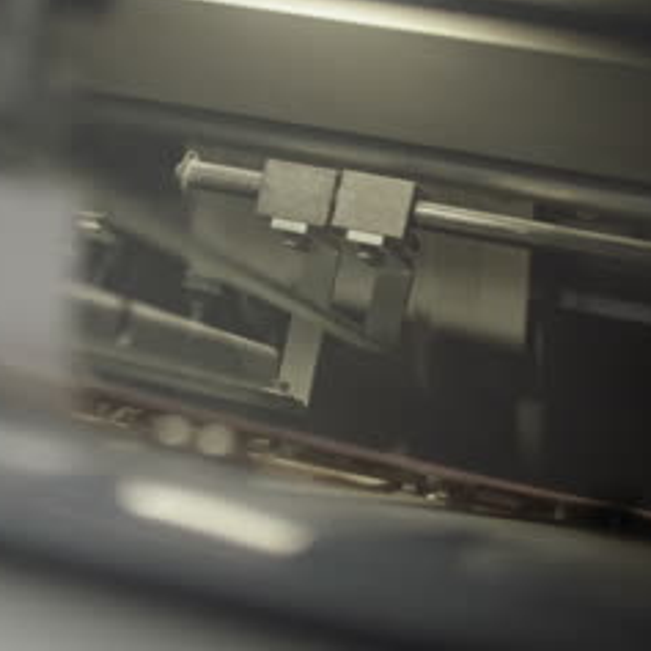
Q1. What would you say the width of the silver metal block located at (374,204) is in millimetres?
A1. 22mm

